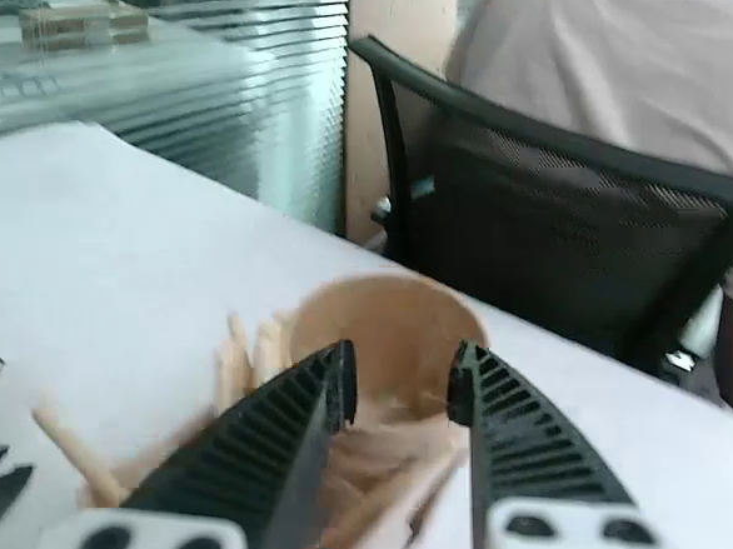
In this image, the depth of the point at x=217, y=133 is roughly 1.043 meters.
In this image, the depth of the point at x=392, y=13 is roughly 1.219 meters.
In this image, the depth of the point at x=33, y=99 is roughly 0.750 meters.
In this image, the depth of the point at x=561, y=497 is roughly 0.083 meters.
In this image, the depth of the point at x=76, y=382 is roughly 0.404 meters.
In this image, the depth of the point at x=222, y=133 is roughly 1.051 meters.
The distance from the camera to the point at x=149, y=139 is 0.932 meters.
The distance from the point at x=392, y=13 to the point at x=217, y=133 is 0.484 meters.
